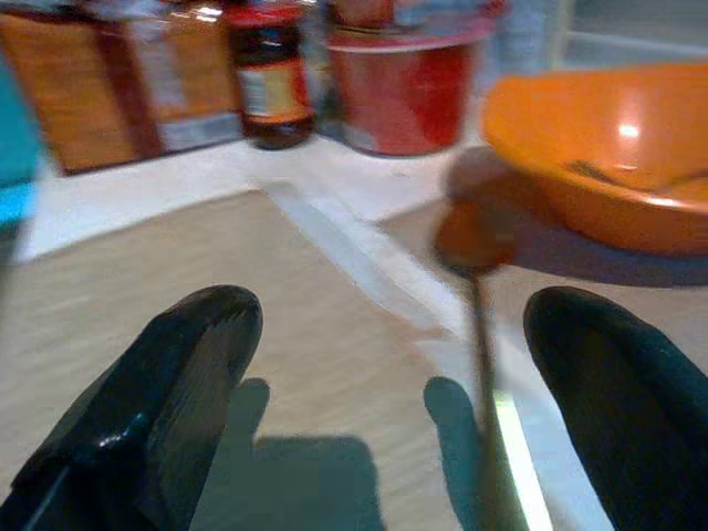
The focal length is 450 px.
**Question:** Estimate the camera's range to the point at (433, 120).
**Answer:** 13.7 in

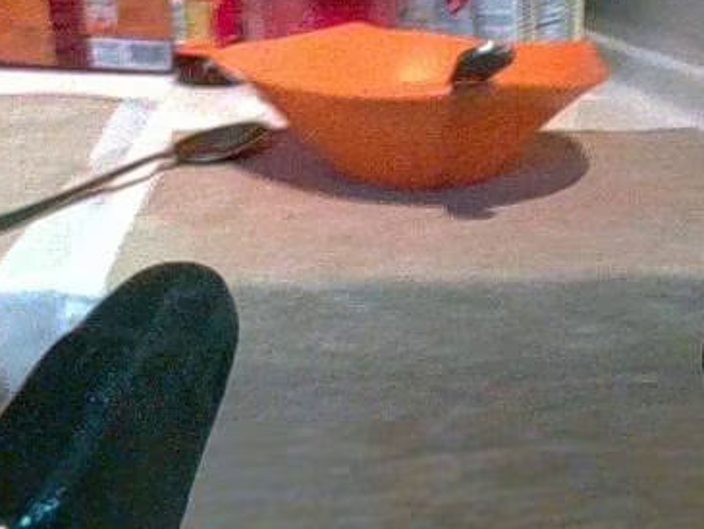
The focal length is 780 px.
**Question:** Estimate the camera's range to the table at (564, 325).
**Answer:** 11.6 in

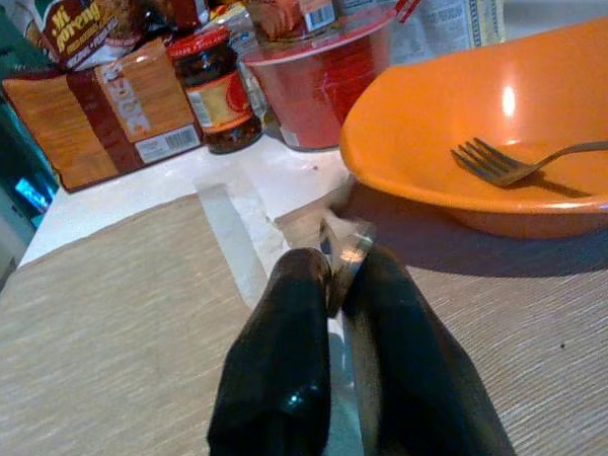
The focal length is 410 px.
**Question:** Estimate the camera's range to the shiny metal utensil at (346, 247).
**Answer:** 3.5 in

